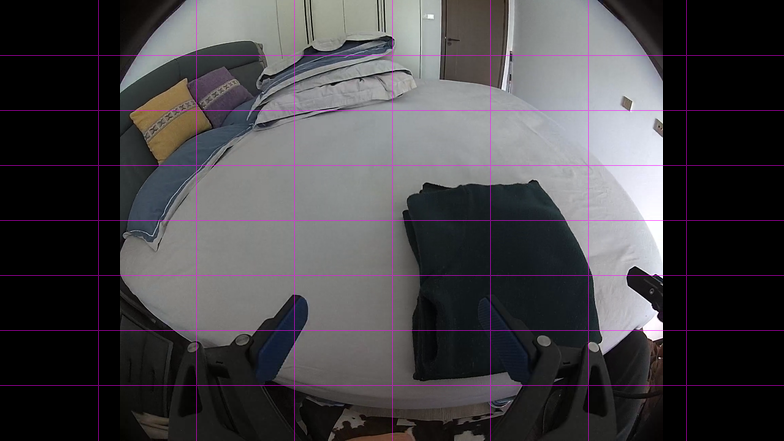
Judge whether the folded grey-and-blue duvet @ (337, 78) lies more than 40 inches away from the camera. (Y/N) N
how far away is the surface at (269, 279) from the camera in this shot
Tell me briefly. About 9.6 inches from the camera.
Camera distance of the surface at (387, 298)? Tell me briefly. Around 9.1 inches.
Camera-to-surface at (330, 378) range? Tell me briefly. Looks like 6.8 inches.
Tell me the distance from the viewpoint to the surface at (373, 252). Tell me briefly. That's 10.6 inches.
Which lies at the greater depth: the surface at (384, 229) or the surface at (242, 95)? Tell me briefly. The more distant is the surface at (242, 95).
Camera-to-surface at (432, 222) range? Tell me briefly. About 11.1 inches from the camera.
